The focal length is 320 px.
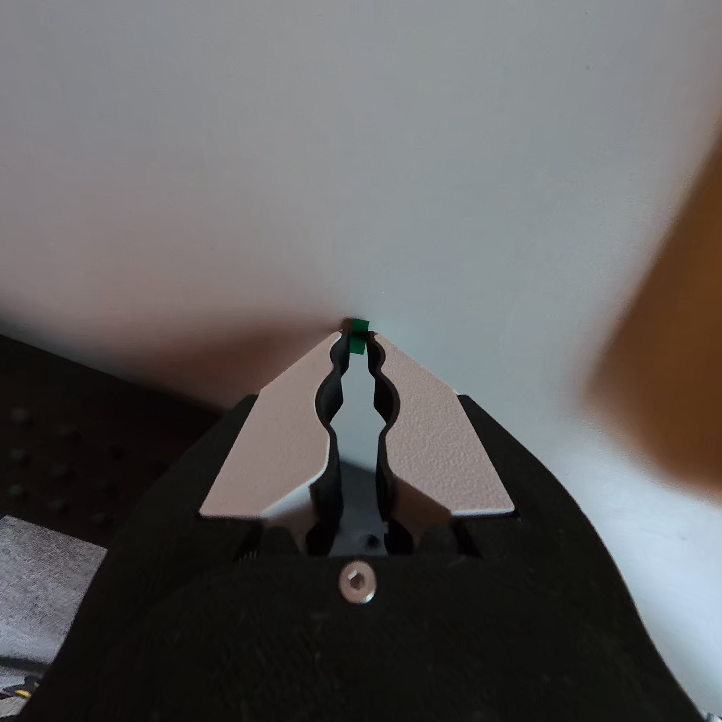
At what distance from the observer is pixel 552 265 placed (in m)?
0.147

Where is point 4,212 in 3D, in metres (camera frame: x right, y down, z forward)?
(-0.165, -0.069, 0.148)

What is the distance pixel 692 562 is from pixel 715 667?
88 millimetres

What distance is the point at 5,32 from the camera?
0.130m

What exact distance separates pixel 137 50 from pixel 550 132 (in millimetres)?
175

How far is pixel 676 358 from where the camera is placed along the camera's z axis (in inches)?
6.14

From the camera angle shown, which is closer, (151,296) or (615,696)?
(615,696)

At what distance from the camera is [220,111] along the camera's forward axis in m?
0.136

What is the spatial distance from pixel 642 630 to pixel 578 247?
146mm

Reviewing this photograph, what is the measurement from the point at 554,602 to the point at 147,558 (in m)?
0.068

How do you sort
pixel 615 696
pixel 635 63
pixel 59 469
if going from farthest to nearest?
pixel 59 469 → pixel 635 63 → pixel 615 696

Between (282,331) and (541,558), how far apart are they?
0.135 meters

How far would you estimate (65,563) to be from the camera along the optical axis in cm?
20.5

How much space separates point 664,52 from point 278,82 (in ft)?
0.510

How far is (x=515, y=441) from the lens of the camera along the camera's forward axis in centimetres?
8.0

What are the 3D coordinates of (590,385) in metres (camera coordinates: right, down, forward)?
(0.117, 0.012, 0.161)

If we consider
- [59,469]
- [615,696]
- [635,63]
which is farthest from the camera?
[59,469]

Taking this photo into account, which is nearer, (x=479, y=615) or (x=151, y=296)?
(x=479, y=615)

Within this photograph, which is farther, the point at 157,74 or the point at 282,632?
the point at 157,74

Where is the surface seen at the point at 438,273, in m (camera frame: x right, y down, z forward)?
(0.036, -0.042, 0.150)

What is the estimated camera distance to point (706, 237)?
0.142 metres

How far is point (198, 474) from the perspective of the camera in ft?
0.237

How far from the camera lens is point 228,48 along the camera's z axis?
130 mm
